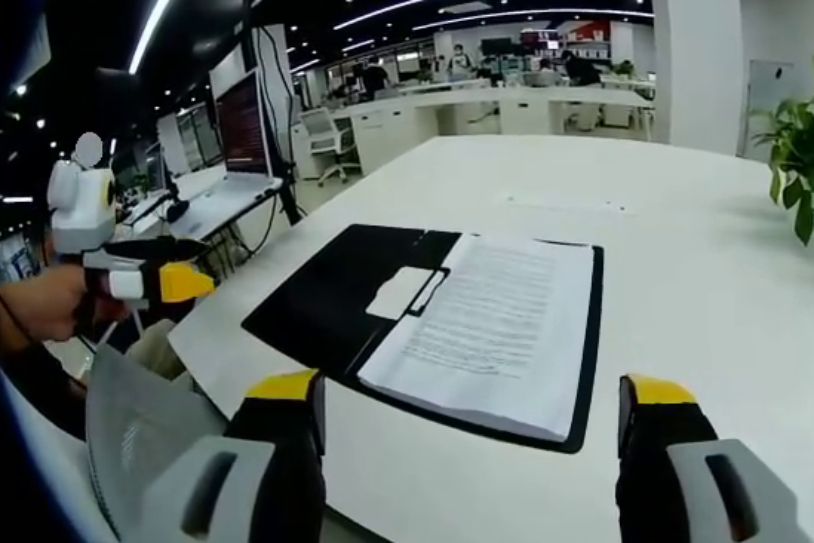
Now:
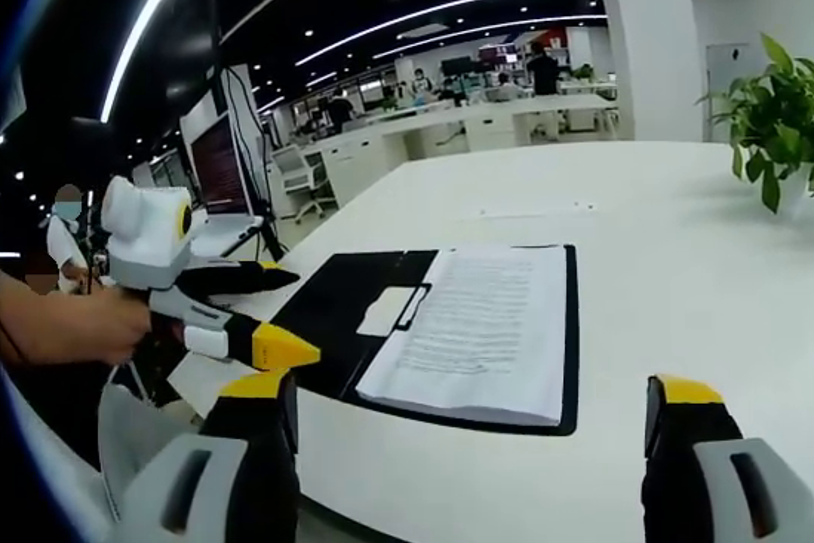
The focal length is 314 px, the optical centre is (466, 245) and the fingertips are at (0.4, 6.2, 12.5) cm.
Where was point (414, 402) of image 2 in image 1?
[417, 397]
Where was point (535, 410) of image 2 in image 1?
[542, 422]
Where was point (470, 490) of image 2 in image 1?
[465, 498]
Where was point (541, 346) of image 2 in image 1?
[557, 353]
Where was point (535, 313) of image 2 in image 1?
[555, 316]
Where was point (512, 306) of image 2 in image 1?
[531, 305]
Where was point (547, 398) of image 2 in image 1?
[557, 410]
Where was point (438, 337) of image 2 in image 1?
[450, 329]
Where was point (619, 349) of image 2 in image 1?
[636, 367]
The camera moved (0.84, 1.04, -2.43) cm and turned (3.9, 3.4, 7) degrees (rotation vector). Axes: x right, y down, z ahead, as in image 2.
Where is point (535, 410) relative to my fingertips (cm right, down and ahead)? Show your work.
Same point in image 1: (542, 422)
Lens distortion: too large to triangulate
Estimated depth ≈ 24.6 cm
Right of the camera ≈ 6.1 cm
Down from the camera ≈ 14.6 cm
From the fingertips = (right, down, depth) - fingertips = (6.1, 14.6, 24.6) - (0.4, 6.2, 12.5) = (5.7, 8.4, 12.1) cm
Between the fingers? no
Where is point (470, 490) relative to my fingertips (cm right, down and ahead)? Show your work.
Same point in image 1: (465, 498)
Lens distortion: too large to triangulate
Estimated depth ≈ 20.1 cm
Right of the camera ≈ 0.4 cm
Down from the camera ≈ 20.1 cm
From the fingertips = (right, down, depth) - fingertips = (0.4, 20.1, 20.1) - (0.4, 6.2, 12.5) = (0.0, 13.9, 7.6) cm
Between the fingers? no
